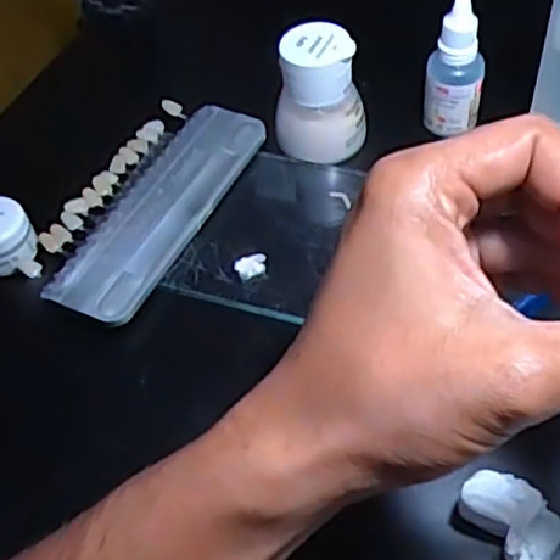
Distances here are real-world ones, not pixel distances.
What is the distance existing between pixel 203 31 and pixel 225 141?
240mm

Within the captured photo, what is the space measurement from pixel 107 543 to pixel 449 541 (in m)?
0.14

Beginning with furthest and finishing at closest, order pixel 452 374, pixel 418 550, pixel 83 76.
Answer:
pixel 83 76, pixel 418 550, pixel 452 374

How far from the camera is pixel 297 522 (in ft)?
0.69

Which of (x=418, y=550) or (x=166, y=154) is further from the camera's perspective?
(x=166, y=154)

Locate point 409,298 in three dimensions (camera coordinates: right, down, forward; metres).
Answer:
(0.035, 0.005, 0.200)

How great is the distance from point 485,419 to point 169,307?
0.732 feet

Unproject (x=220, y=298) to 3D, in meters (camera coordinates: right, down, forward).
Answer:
(-0.028, 0.009, 0.370)

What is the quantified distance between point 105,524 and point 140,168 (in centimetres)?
24.3

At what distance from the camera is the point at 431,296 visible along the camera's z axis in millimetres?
201

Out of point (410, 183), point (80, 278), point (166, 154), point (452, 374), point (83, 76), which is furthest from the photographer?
point (83, 76)

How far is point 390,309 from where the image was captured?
201mm

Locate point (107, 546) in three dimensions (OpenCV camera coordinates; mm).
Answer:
(-47, 73, 210)

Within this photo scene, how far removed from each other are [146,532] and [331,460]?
0.05 m

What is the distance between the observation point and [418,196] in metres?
0.21

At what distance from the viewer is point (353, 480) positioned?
0.674 ft

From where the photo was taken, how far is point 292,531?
0.697ft

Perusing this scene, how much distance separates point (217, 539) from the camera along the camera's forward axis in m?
0.21

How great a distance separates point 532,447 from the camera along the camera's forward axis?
30.4 centimetres

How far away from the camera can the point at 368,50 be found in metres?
0.71

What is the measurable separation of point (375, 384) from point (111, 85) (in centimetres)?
40.2

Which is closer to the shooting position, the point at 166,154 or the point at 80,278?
the point at 80,278
